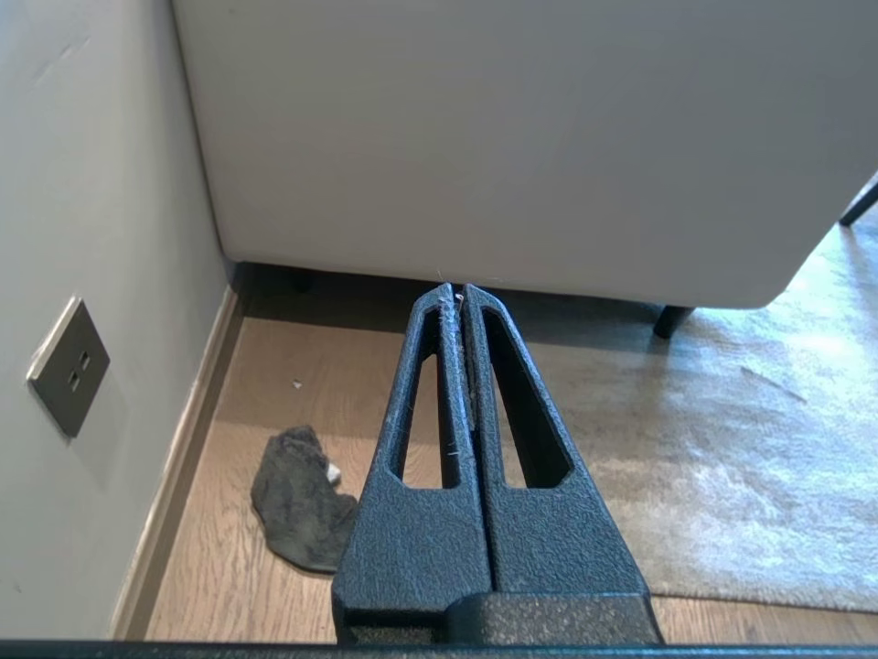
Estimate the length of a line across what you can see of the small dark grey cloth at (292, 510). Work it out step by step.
Actual size ≈ 9.8 cm
Endpoints: (264, 528), (332, 486)
Size in pixels = √((332 - 264)² + (528 - 486)²) = 80 px
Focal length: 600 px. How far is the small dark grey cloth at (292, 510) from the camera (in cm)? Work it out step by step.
Depth = focal length × actual size / size in pixels = 600 × 9.8 / 80 = 73.5 cm
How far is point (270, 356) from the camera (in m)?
0.96
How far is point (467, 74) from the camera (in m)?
0.65
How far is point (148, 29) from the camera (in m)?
0.57
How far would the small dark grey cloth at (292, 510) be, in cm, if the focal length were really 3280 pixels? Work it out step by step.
Depth = focal length × actual size / size in pixels = 3280 × 9.8 / 80 = 401.8 cm
